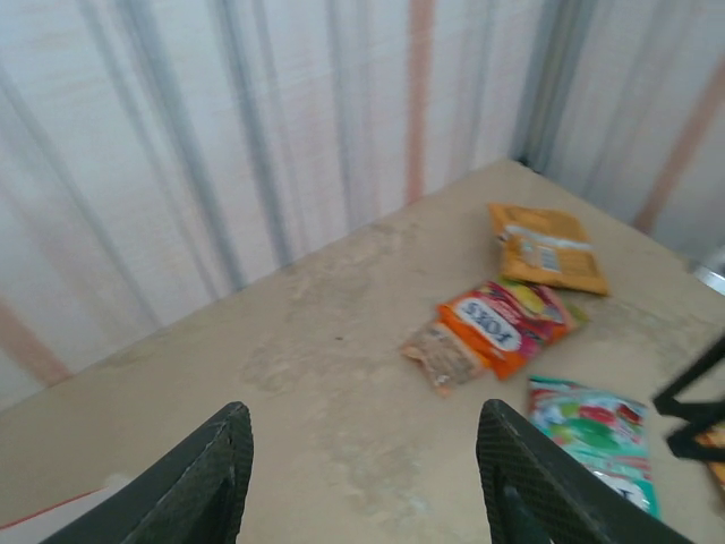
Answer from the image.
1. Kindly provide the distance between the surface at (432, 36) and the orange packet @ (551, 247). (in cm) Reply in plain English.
Estimated: 35.2 centimetres.
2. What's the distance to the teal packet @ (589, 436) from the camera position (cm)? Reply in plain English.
47.0 centimetres, roughly.
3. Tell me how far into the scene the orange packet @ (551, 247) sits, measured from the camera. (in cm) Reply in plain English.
Somewhere near 66.2 centimetres.
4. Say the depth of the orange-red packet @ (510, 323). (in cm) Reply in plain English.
The camera is 58.4 centimetres from the orange-red packet @ (510, 323).
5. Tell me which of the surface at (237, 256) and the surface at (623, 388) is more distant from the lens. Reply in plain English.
It's the surface at (237, 256).
